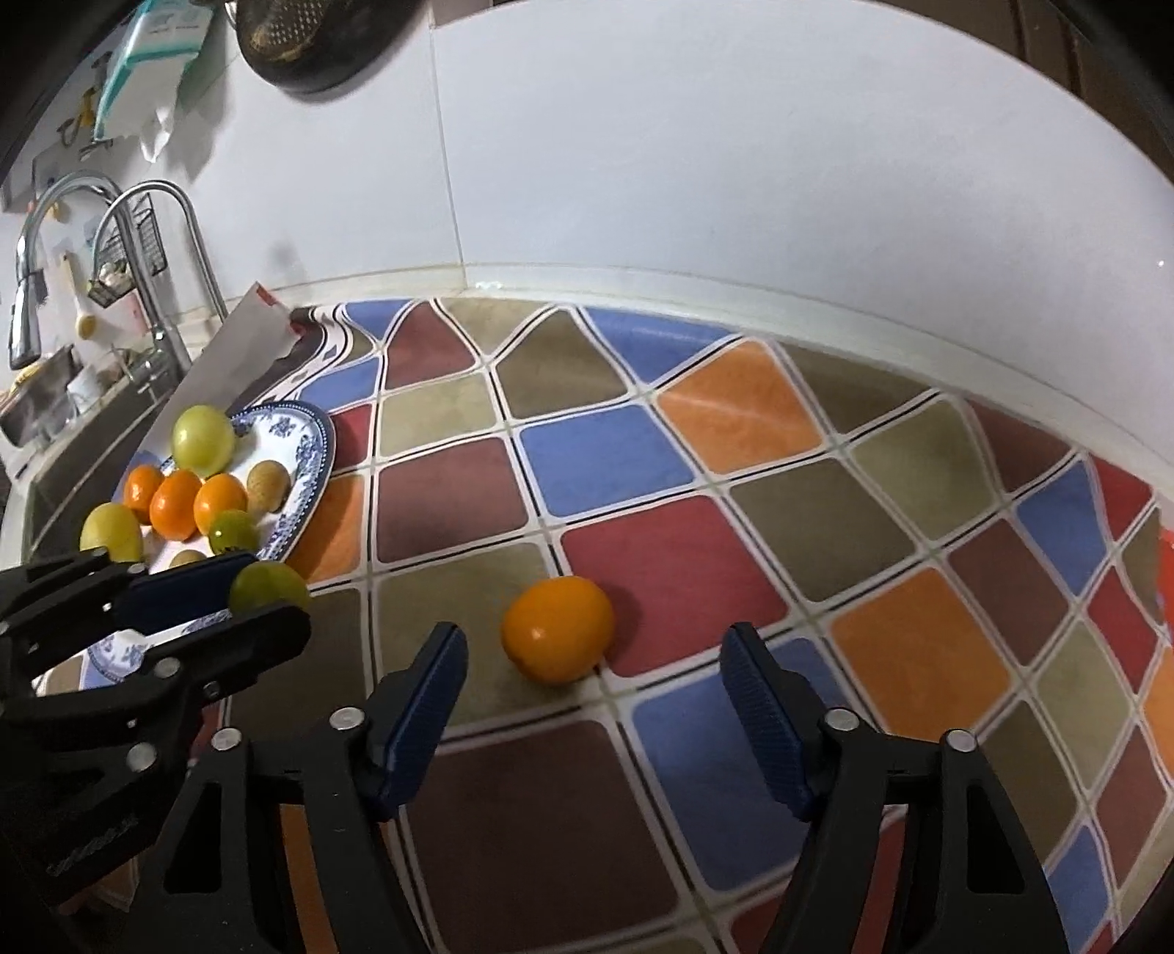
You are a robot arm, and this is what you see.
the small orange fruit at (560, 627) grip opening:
3.4 centimetres
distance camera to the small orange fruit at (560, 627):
12.5 centimetres
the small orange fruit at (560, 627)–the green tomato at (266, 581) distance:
9.2 centimetres
